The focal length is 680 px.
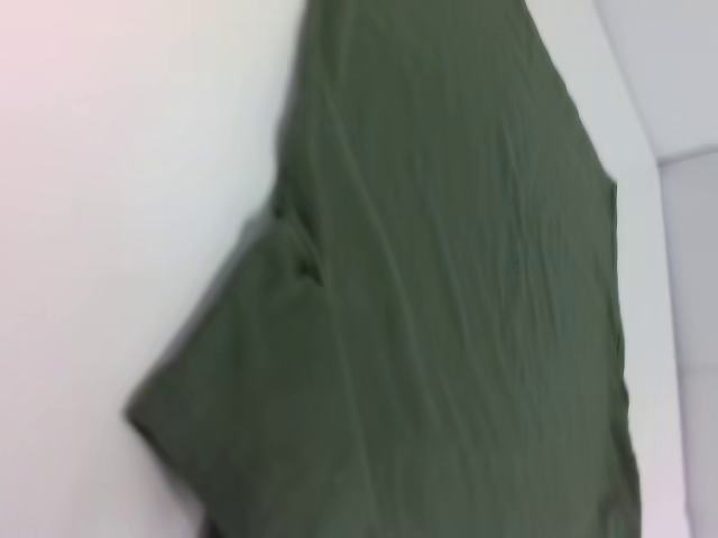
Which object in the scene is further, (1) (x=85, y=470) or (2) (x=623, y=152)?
(2) (x=623, y=152)

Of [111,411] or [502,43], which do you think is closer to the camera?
[111,411]

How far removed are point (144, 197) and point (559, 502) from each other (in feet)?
1.19

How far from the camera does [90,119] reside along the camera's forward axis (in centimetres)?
20.7

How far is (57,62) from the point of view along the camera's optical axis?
0.20m

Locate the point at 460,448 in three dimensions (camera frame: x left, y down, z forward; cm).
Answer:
(-5.7, 9.1, 35.6)

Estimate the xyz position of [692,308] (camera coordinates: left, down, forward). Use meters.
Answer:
(-0.475, 0.049, 0.961)

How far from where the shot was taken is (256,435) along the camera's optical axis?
0.23 m

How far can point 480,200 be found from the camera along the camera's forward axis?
0.45 meters

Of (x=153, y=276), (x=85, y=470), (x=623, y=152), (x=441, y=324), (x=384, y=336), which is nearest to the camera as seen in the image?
(x=85, y=470)

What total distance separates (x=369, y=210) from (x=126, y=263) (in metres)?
0.14

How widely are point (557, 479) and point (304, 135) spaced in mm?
306

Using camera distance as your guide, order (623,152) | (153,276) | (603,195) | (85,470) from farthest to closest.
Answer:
(623,152), (603,195), (153,276), (85,470)

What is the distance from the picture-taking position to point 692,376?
36.08 inches

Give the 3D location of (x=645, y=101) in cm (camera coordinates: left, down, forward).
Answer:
(-43.5, -25.5, 101.9)

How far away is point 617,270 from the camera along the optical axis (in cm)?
73.0

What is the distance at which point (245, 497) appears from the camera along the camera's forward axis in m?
0.22

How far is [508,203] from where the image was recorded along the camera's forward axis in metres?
0.49

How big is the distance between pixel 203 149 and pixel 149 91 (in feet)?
0.09

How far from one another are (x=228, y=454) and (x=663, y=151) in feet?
3.43

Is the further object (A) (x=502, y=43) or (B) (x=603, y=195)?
(B) (x=603, y=195)

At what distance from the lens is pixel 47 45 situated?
200 millimetres

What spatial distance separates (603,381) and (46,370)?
52.5 centimetres
